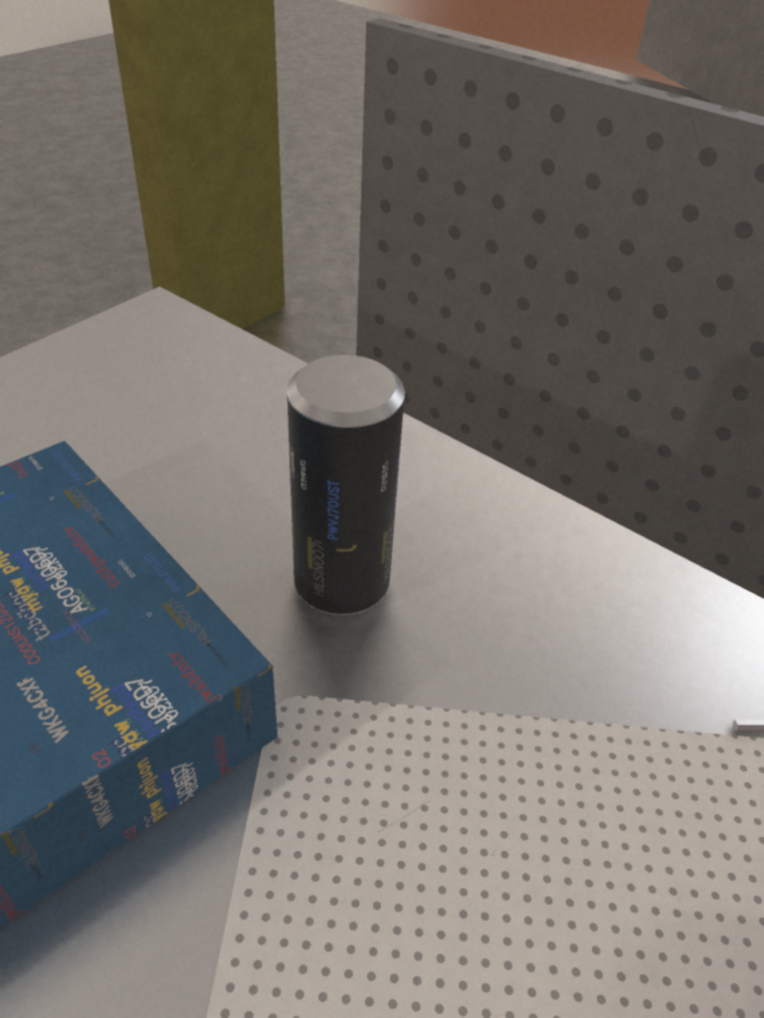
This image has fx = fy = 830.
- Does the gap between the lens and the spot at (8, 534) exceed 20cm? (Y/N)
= Y
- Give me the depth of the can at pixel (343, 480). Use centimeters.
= 37.5
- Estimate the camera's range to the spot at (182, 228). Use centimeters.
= 204.6
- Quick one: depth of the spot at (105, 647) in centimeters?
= 35.2
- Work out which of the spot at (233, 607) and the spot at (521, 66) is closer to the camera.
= spot at (233, 607)
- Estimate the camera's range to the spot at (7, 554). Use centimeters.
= 38.9
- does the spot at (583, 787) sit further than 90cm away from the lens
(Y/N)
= N
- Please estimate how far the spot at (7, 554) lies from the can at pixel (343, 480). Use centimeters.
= 16.2
